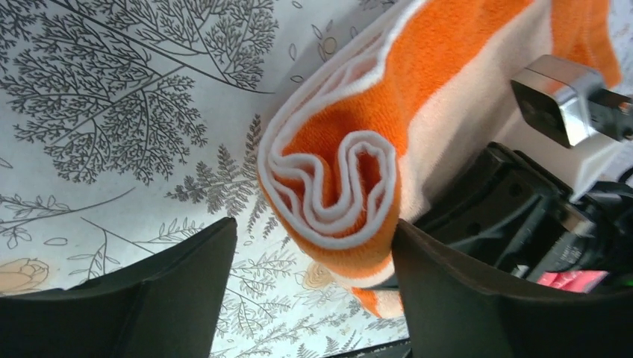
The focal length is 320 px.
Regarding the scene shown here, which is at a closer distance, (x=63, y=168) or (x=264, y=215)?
(x=63, y=168)

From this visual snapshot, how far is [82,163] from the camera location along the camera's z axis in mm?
117

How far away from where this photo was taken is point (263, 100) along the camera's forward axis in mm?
143

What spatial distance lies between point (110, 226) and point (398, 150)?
0.436 ft

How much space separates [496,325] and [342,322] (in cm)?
27.1

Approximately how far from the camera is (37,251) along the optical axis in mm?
124

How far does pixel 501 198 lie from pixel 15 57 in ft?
0.74

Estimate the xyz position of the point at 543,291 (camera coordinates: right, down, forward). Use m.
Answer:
(0.047, 0.023, 0.066)

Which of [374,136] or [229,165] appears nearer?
[374,136]

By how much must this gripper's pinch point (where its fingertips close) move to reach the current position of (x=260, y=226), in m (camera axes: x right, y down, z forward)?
(-0.030, 0.006, 0.034)

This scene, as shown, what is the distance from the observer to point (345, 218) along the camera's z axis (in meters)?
0.12

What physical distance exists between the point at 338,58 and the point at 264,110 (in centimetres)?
4.1

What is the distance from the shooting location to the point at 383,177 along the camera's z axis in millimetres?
121

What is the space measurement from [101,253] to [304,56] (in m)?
0.12

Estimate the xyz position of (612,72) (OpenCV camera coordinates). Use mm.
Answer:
(217, -81, 235)

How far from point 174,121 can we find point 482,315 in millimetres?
121

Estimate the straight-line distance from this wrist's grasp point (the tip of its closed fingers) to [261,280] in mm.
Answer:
81

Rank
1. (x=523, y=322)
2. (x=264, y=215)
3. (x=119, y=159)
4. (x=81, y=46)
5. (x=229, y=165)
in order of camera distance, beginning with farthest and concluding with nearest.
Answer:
(x=264, y=215)
(x=229, y=165)
(x=119, y=159)
(x=81, y=46)
(x=523, y=322)

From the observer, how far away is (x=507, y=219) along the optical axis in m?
0.18

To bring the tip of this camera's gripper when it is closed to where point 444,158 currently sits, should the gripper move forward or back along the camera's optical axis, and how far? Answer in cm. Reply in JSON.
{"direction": "forward", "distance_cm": 6.4}

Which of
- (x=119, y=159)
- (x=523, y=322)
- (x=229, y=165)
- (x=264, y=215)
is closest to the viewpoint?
(x=523, y=322)

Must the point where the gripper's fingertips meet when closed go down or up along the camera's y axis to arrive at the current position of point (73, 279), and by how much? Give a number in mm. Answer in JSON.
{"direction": "down", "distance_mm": 23}

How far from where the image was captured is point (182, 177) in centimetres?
14.1

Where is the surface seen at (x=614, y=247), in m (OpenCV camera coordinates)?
(0.198, 0.044, 0.212)

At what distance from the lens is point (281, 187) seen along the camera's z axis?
0.13m

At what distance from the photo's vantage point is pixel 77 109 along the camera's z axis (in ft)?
0.35

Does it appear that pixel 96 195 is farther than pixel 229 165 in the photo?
No
